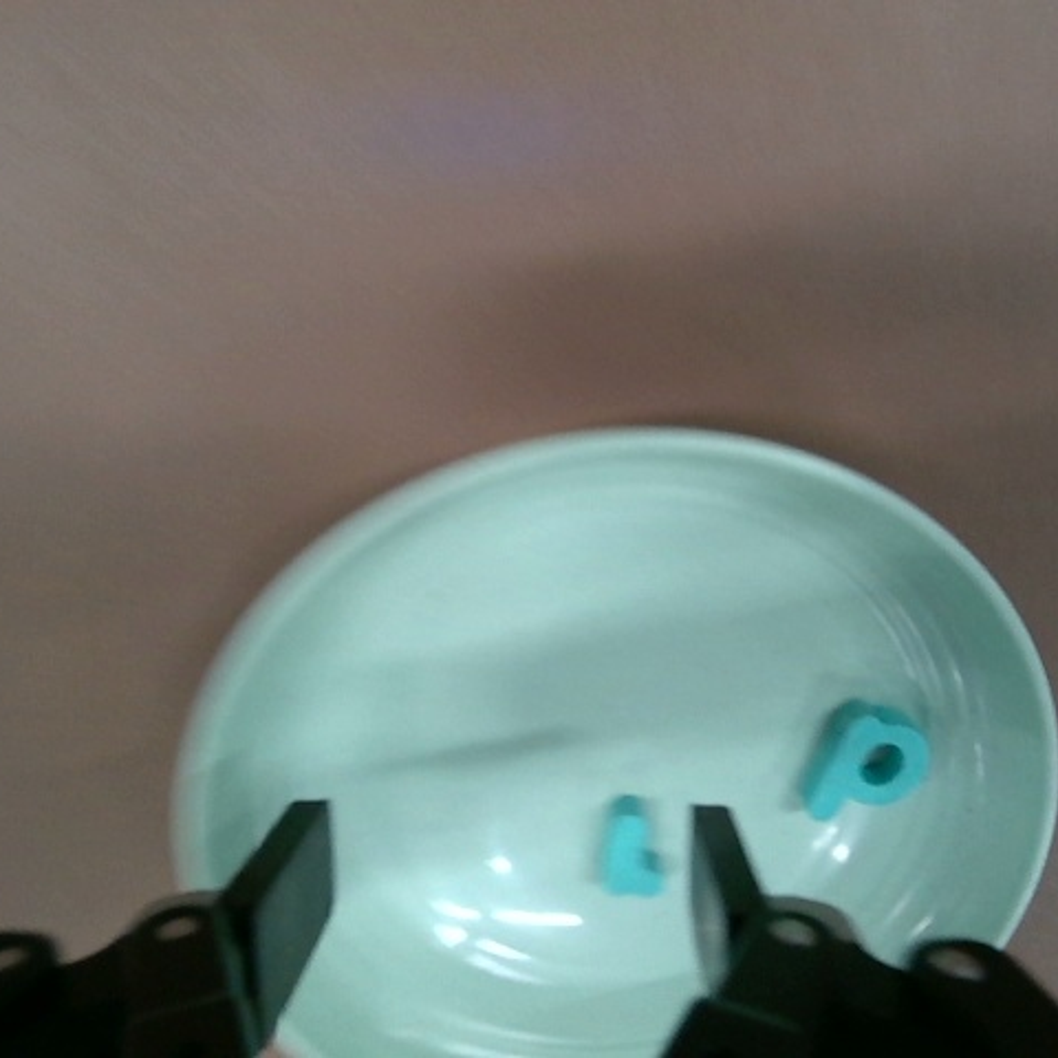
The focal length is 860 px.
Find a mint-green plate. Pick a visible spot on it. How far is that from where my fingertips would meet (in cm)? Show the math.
Where the fingertips would meet: at (515, 843), depth ~ 16.4 cm
Mint-green plate: at (569, 622), depth ~ 19.7 cm
Forward = object depth - fingertip depth = 19.7 - 16.4 = 3.3 cm
Right of the fingertips ~ 1.0 cm
Down from the fingertips ~ -3.9 cm
Straight-line distance = sqrt(forward**2 + right**2 + down**2) = sqrt(3.3**2 + 1.0**2 + (-3.9)**2) = 5.2 cm
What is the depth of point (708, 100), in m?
0.164
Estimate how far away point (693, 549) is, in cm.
19.2
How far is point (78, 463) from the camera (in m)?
0.181
